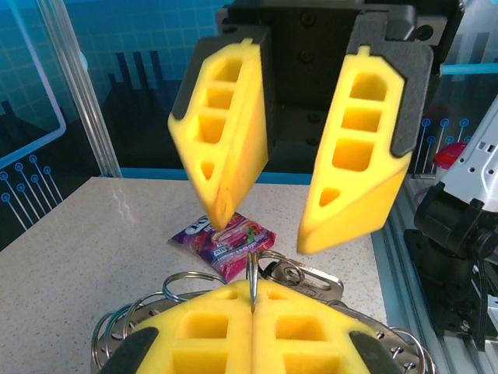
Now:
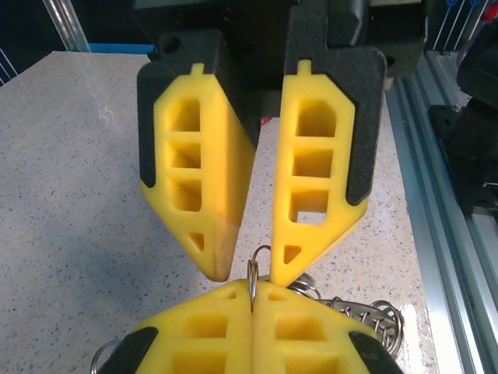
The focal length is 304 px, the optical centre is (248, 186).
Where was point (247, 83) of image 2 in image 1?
moved
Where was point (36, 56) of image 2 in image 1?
[78, 183]
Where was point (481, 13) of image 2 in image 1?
[437, 149]
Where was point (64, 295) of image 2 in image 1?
out of view
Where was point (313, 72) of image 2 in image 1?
moved
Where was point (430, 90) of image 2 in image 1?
[405, 213]
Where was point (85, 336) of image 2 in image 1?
out of view
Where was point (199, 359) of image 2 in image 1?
on the gripper
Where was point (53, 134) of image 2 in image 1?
[92, 259]
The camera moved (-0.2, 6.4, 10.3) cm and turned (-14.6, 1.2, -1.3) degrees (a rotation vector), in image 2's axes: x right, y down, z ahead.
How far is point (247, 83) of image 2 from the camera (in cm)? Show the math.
Match in image 1: it moved, so can't triangulate
Estimated depth ~ 12.2 cm
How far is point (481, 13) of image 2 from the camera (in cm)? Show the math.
Match in image 1: (437, 149)
Lens distortion: small
Corrected for the turn = (437, 149) rotated by (14.6, -1.2, 1.3) degrees = (442, 72)
Parallax in y = 72 - 13 = 59 px
Pixels from centre = 72 - 186 = -114 px
Depth = (focal length * move down - pixels from centre * move ahead) / parallax = (304 * 6.4 - (-114) * 10.3) / 59 = (1945.6 - (-1174.2)) / 59 = 3119.8 / 59 = 52.9 cm
